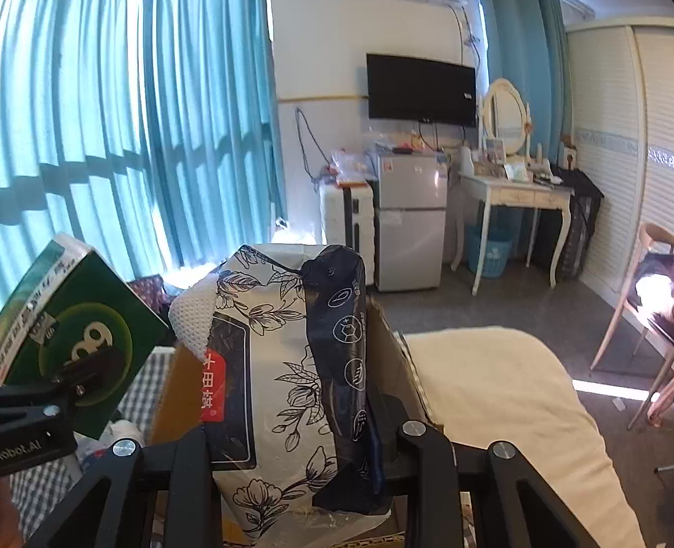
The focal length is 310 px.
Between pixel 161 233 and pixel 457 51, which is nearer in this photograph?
pixel 457 51

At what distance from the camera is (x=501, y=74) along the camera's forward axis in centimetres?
154.4

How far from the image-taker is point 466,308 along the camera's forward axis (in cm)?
166.0

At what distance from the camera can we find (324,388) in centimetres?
8.5

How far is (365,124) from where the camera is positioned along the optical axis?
1.74 meters

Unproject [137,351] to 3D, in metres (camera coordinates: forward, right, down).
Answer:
(0.136, -0.106, 0.041)

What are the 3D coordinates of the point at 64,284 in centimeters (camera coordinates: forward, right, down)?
(9.8, -12.2, 0.3)

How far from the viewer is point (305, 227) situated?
1754 millimetres

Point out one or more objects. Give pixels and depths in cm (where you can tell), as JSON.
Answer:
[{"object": "checked cloth", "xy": [150, 369]}, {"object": "open cardboard box", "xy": [394, 354], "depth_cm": 29.9}, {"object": "white blanket", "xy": [504, 404], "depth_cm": 36.7}, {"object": "medicine box", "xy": [71, 334], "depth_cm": 10.1}]

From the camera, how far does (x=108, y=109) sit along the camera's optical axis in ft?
3.96

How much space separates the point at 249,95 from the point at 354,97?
661 millimetres

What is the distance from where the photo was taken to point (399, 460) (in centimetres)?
7.1

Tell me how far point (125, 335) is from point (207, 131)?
6.624ft

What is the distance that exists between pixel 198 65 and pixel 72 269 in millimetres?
2126

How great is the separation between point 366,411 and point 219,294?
6.2 centimetres

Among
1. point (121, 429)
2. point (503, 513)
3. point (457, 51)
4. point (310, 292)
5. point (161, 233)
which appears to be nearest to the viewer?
point (503, 513)

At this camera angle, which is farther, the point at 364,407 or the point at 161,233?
the point at 161,233

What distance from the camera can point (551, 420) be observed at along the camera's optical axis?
326mm
